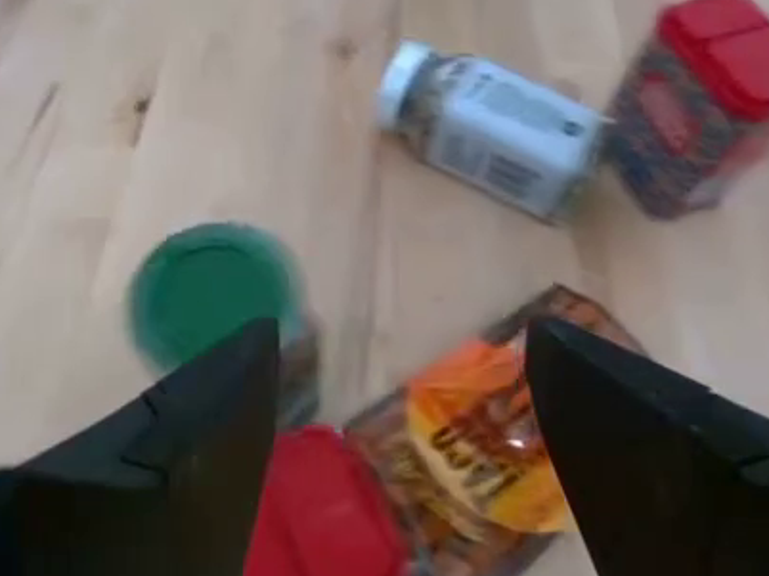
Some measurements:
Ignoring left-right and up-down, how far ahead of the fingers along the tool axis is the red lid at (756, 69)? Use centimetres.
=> Something like 15.6 centimetres.
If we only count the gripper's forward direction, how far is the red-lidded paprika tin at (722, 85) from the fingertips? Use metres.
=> That'd be 0.154 metres.
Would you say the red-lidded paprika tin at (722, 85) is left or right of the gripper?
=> The answer is right.
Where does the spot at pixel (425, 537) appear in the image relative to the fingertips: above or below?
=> In the image, the spot at pixel (425, 537) is below the fingertips.
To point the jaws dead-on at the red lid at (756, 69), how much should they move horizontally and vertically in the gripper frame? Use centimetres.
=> To center the red lid at (756, 69) on the tool axis, the gripper moves 15.0 centimetres to the right and 3.4 centimetres up.
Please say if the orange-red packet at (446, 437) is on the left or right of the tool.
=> Right, judging by the image.
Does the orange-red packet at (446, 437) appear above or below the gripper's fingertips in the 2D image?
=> The orange-red packet at (446, 437) appears below the gripper's fingertips in the 2D image.
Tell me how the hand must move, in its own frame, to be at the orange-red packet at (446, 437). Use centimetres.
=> Measured from the fingertips in the tool frame, the orange-red packet at (446, 437) lies 2.8 centimetres to the right, 10.0 centimetres down and 10.4 centimetres forward.
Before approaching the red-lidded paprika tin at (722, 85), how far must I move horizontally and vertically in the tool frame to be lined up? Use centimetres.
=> It's 13.7 centimetres to the right and 2.8 centimetres up.
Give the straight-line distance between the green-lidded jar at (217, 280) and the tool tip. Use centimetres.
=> The gap is 6.7 centimetres.
